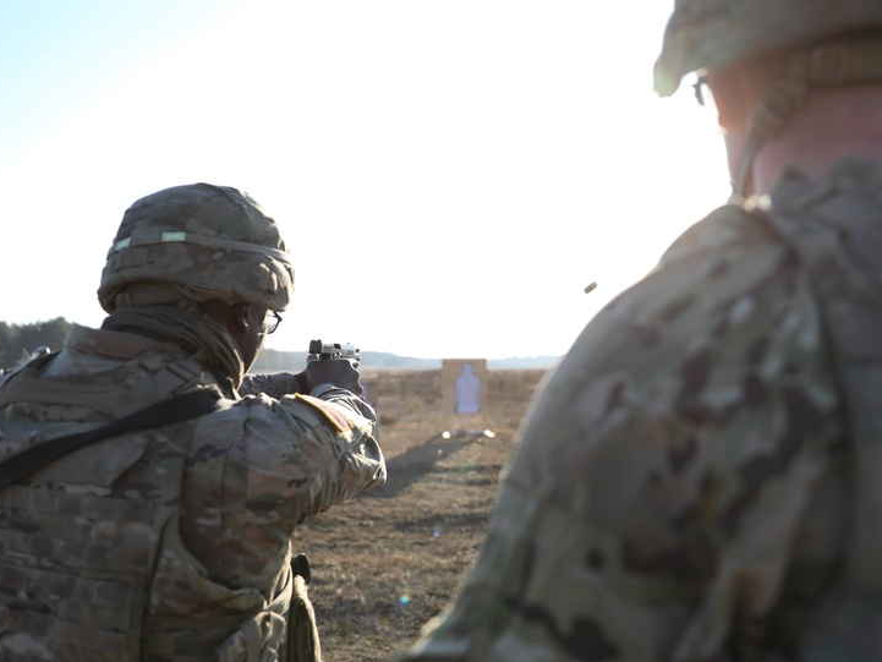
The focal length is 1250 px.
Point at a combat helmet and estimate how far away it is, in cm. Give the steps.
Position in the image: (197, 252)
Edge pixels: (107, 257), (285, 250)
Size in the image = sqrt((285 - 107)^2 + (257 - 250)^2) = 178 px
Physical size: about 27.2 cm
Distance = focal length * physical size / size in the image = 1250 * 27.2 / 178 = 191.0 cm
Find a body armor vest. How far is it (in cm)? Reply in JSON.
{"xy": [88, 592], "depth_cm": 170.6}
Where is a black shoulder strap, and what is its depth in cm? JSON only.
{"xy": [87, 437], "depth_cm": 171.1}
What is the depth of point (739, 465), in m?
1.022
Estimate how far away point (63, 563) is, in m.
1.714
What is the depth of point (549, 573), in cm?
105.1
